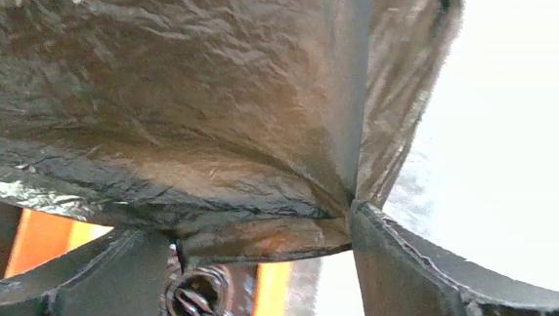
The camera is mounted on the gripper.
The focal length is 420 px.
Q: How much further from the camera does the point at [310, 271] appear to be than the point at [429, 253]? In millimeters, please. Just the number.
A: 172
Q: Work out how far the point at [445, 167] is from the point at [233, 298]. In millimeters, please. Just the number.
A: 152
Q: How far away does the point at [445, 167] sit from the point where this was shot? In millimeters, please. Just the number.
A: 266
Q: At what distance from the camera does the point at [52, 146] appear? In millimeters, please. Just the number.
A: 101
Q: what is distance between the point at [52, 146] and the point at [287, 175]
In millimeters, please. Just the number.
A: 61
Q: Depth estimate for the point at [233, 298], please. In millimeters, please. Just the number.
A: 215
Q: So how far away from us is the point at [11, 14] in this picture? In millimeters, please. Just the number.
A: 91
